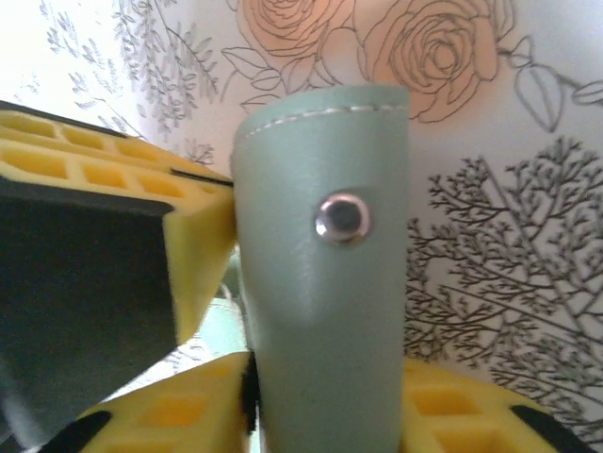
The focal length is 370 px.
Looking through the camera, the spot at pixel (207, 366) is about 8.0 cm away.
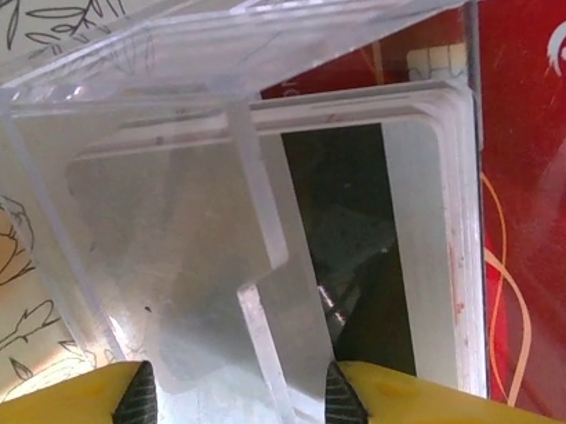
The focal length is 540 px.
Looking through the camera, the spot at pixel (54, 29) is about 8.1 cm away.
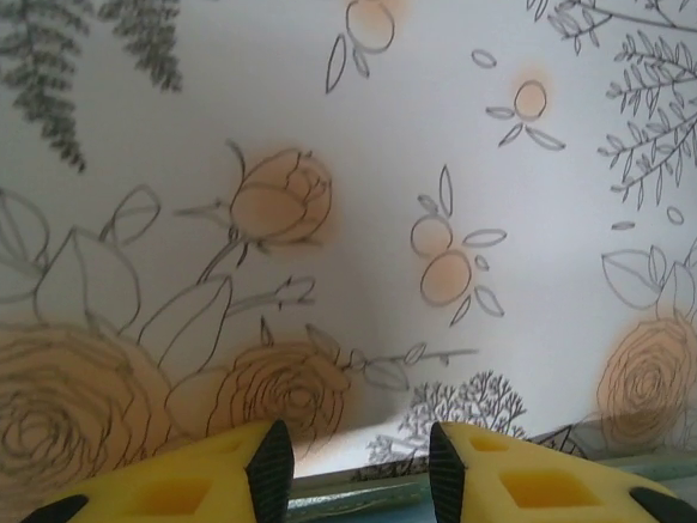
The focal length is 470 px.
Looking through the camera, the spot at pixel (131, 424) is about 8.2 cm away.
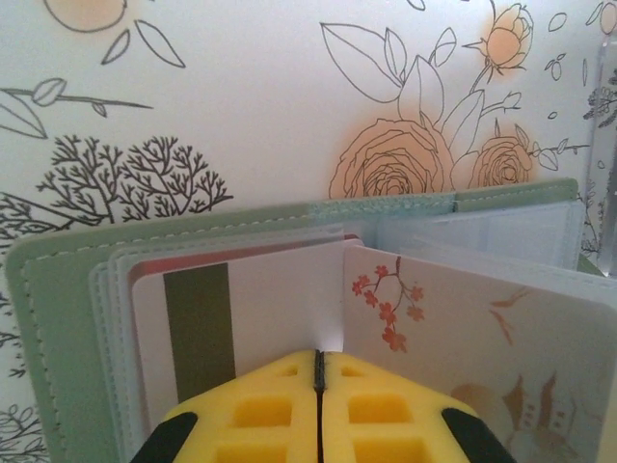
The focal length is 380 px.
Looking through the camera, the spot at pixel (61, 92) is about 6.6 cm away.
